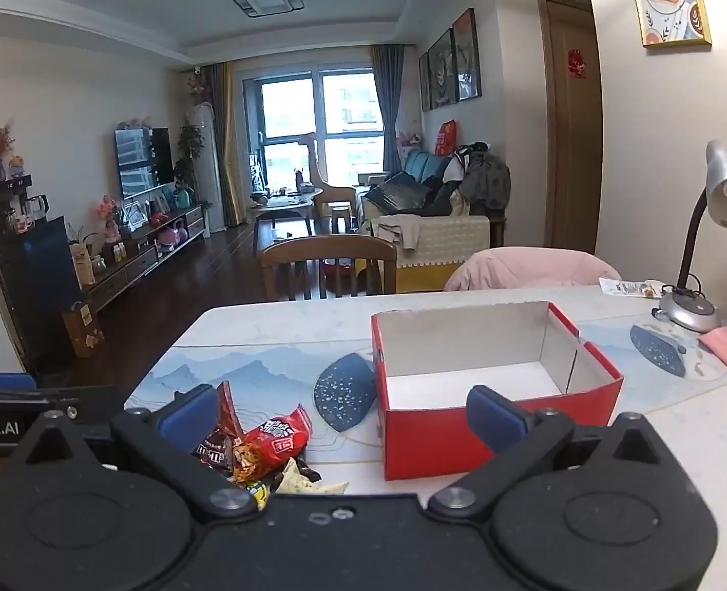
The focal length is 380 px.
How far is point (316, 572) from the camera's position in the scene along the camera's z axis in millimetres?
41

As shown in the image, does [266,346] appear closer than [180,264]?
Yes

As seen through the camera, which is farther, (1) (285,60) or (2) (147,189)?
(1) (285,60)

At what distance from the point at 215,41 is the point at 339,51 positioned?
5.263ft

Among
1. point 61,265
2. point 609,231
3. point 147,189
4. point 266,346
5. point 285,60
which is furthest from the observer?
point 285,60

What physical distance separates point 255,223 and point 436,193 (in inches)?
73.48

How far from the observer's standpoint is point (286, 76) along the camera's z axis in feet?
14.567

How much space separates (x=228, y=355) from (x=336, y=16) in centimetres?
413.3

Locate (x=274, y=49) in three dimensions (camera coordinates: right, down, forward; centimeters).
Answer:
(-101.4, -290.3, 373.7)

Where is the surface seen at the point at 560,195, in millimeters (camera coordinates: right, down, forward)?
(1278, -646, 2184)

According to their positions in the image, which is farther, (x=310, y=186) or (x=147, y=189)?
(x=310, y=186)

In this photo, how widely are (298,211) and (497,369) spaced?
3233 mm

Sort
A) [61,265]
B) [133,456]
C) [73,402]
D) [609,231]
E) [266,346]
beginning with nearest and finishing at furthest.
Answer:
1. [133,456]
2. [73,402]
3. [266,346]
4. [609,231]
5. [61,265]

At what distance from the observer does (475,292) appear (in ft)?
2.741

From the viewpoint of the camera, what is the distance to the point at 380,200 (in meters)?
2.805

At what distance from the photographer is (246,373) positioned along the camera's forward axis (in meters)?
0.595

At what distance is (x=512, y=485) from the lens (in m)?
0.061

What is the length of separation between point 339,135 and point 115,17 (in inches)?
127.74

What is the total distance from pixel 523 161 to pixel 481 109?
0.586m

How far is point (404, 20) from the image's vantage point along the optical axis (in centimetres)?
314.9

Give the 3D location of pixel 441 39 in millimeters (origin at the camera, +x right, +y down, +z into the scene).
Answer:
(734, -2328, 2877)

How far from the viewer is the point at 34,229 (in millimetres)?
1612

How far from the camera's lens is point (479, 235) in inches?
84.49
